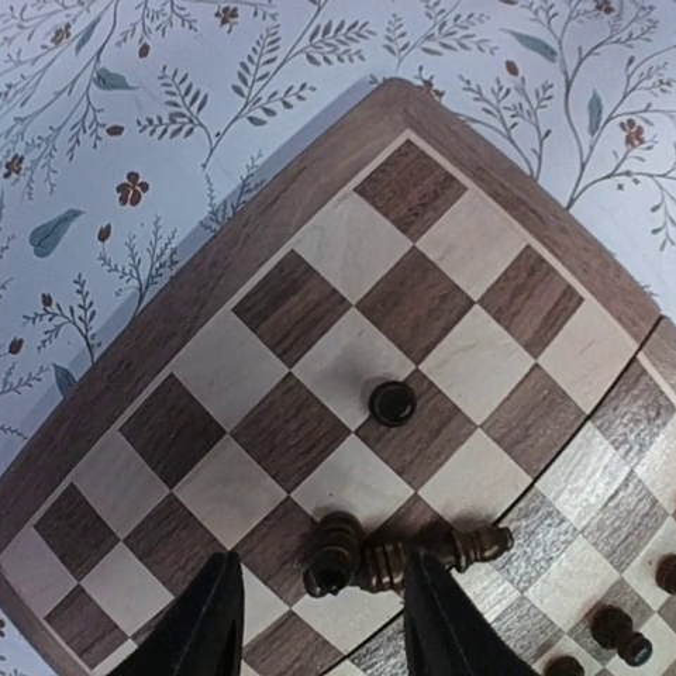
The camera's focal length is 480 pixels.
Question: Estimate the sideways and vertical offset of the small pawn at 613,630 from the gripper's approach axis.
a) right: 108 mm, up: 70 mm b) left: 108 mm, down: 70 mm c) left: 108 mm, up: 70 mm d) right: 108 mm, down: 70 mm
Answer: d

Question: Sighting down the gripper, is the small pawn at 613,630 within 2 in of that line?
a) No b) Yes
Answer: a

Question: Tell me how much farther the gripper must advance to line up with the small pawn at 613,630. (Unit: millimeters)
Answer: 10 mm

